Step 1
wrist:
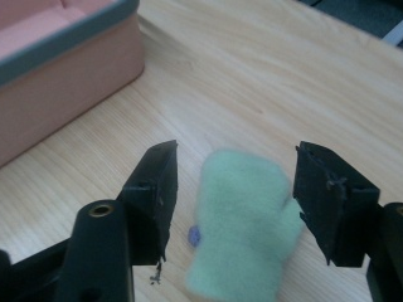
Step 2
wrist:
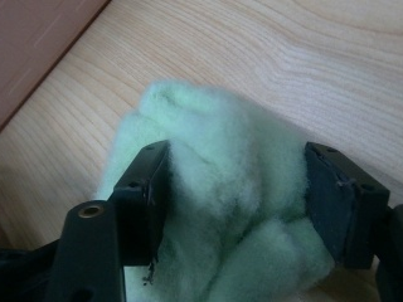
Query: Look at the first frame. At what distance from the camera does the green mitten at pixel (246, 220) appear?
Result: It's roughly 192 mm from the lens.
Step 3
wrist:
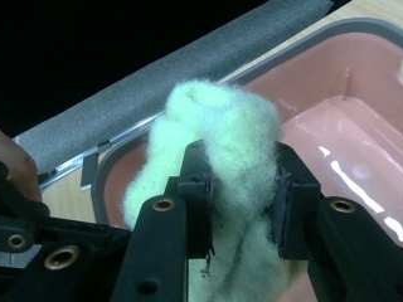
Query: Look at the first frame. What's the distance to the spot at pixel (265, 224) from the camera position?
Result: Roughly 190 mm.
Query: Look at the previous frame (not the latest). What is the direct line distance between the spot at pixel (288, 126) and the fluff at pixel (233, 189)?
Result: That's roughly 52 mm.
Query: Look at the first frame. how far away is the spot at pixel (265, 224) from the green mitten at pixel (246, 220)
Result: Looks like 13 mm.
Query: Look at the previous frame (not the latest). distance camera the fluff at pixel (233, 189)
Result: Roughly 83 mm.
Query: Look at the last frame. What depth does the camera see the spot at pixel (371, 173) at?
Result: Around 235 mm.
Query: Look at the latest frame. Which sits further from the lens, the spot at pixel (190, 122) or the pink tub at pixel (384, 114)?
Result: The pink tub at pixel (384, 114) is further away.
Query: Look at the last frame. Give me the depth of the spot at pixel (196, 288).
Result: Close to 85 mm.
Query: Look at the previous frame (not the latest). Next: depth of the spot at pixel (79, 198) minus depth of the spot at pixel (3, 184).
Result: Just about -33 mm.
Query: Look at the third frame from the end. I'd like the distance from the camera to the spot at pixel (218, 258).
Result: Roughly 182 mm from the viewpoint.
